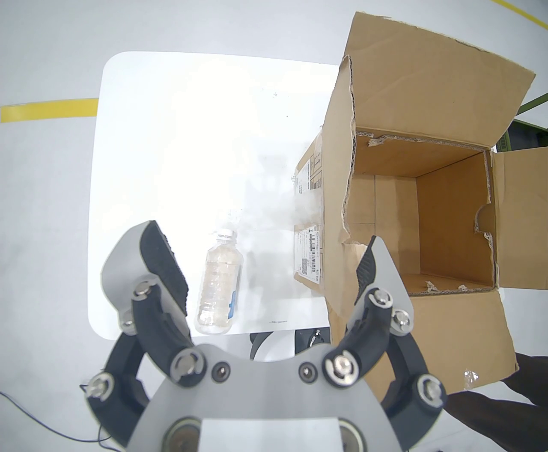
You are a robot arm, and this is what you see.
[request] the depth at the surface at x=114, y=300? Roughly is fine.
[reply] 8 cm
[request] Is the surface at x=228, y=245 less than 30 cm out from the lens? (Y/N)
[reply] N
[request] Is the camera closer to the surface at x=260, y=153 than to the surface at x=322, y=283? (Y/N)
[reply] N
[request] Report the point-to-point distance between the surface at x=114, y=300 and the surface at x=322, y=283. Roughly is fine.
[reply] 20 cm
